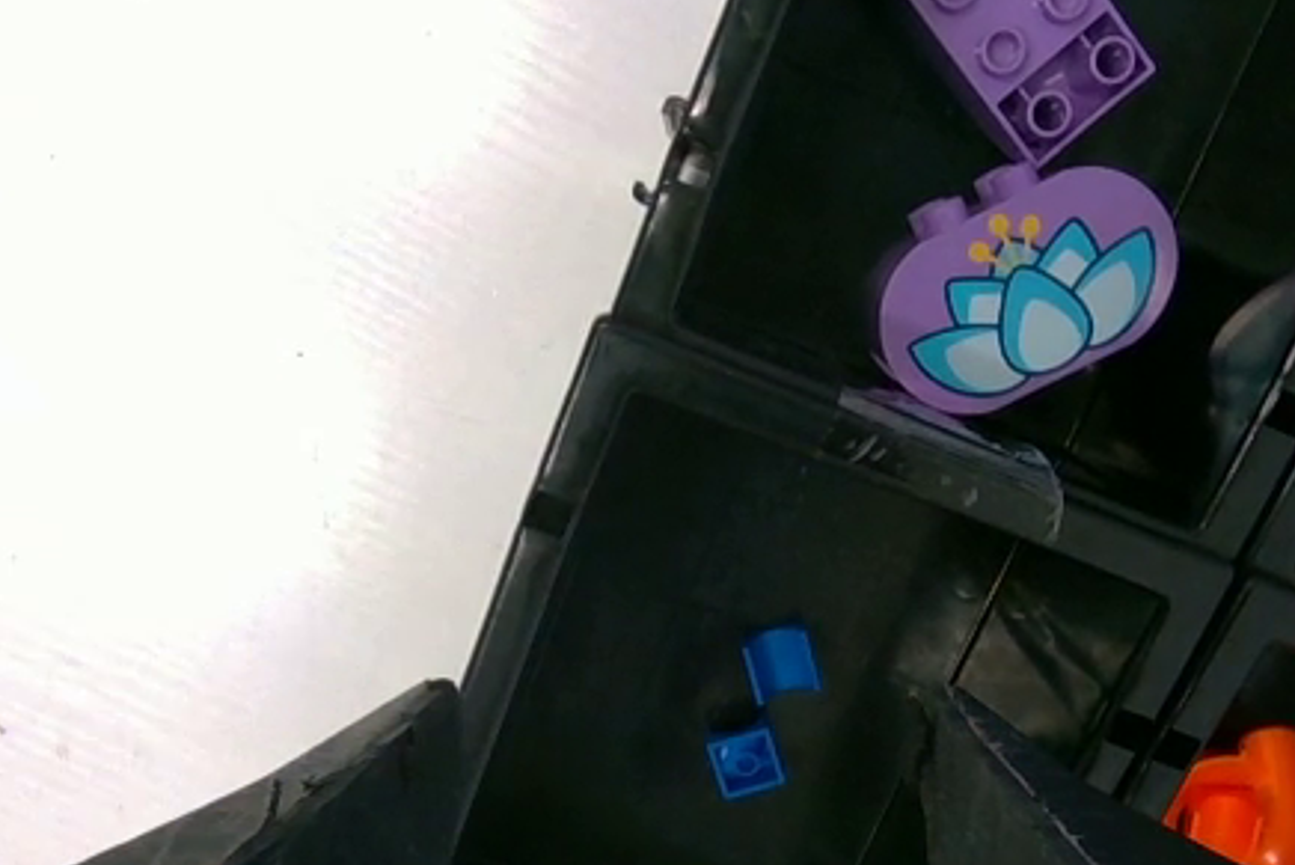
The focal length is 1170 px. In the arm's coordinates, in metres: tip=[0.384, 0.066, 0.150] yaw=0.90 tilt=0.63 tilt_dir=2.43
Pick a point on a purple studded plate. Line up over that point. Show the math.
Purple studded plate: pixel (1005, 1)
Where the gripper would land: (696, 503)
Gap right in the picture ≈ 0.064 m
Gap up in the picture ≈ 0.107 m
Picture right, in the arm's axes = (cos(yaw), sin(yaw)) = (cos(0.90), sin(0.90)) = (0.622, 0.783)
Picture up, in the arm's axes = (-sin(yaw), cos(yaw)) = (-0.783, 0.622)
Move = gap right × picture right + gap up × picture up = 0.064 × (0.622, 0.783) + 0.107 × (-0.783, 0.622) = (-0.044, 0.117) m
New position = tip + move = (0.384, 0.066) + (-0.044, 0.117) = (0.340, 0.183) m
Length of the move = √((-0.044)² + 0.117²) = 0.125 m
Lined up to begin with (within 0.02 m)? 0.125 ≥ 0.02, so no
